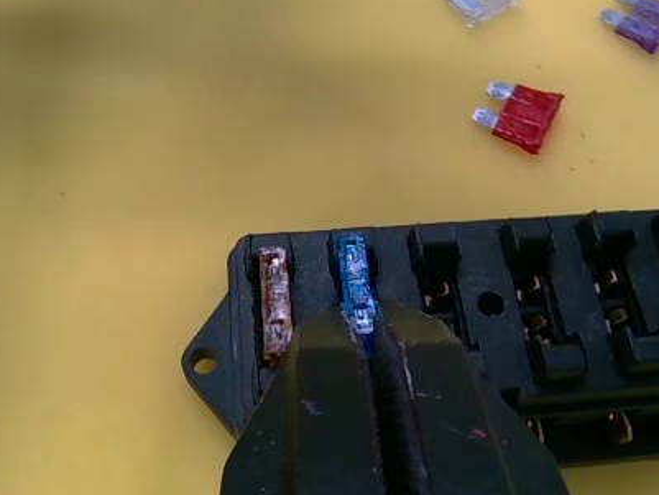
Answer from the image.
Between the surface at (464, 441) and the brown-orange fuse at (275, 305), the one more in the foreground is the surface at (464, 441).
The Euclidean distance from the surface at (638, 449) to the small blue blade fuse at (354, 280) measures 0.065 m.
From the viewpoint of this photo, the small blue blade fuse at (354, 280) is 0.112 m away.
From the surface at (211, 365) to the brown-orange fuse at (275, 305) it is 0.019 m.
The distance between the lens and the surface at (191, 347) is 0.122 m.
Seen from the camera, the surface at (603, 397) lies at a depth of 0.113 m.
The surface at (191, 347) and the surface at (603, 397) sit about 0.075 m from each other.
